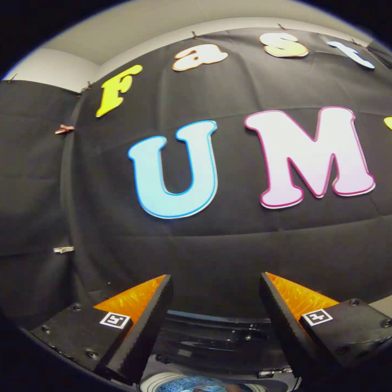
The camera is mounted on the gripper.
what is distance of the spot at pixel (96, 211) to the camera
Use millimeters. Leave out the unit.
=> 638
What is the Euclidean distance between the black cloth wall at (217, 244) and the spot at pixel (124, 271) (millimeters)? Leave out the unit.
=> 389
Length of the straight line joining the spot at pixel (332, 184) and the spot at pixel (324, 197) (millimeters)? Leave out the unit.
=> 47
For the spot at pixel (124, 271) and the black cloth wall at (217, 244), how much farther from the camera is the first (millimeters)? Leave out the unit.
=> 122
